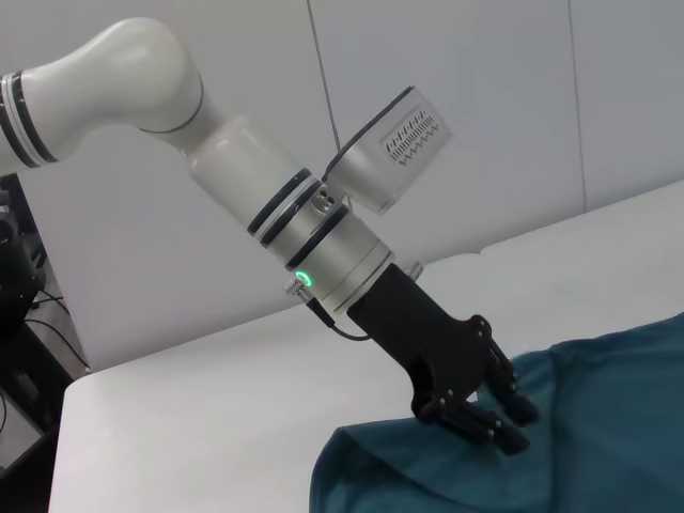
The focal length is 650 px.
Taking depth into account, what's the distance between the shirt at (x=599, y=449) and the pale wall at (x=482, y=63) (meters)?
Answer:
Approximately 0.559m.
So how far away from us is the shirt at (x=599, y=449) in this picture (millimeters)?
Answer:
Approximately 504mm.
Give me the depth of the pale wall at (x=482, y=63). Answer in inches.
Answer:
Approximately 34.7in.
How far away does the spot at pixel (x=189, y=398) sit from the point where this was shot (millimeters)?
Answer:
Approximately 722mm.
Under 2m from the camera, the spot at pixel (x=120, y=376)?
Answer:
Yes.
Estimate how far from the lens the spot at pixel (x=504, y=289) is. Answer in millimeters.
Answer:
Approximately 819mm.
